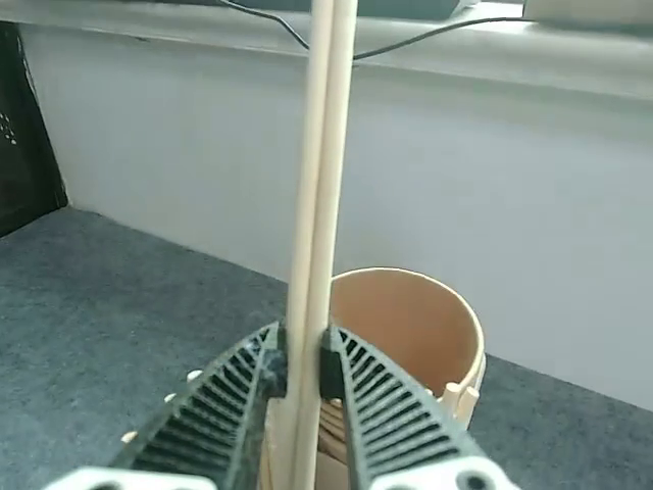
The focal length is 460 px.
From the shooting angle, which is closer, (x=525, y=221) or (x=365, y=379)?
(x=365, y=379)

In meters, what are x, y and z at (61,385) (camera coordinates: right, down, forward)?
(-0.240, 0.123, 0.405)

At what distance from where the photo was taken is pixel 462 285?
1.358 feet

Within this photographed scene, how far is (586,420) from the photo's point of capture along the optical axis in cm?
36.9

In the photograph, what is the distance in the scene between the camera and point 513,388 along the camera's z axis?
1.302ft

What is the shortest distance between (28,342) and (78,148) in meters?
0.278

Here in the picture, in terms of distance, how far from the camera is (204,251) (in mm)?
583

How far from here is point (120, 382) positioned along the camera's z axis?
1.334ft

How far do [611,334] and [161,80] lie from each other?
481 millimetres

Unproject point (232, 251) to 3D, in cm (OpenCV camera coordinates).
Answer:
(-12.5, 0.8, 55.6)

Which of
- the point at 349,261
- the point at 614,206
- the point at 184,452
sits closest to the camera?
the point at 184,452

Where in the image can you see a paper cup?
(412, 324)

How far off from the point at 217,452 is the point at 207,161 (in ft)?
1.499

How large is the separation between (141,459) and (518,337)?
1.269ft

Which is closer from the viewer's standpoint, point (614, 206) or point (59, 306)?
point (614, 206)

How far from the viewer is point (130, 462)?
3.02 inches

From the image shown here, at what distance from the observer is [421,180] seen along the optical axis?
385 mm

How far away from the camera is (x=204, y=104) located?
467mm
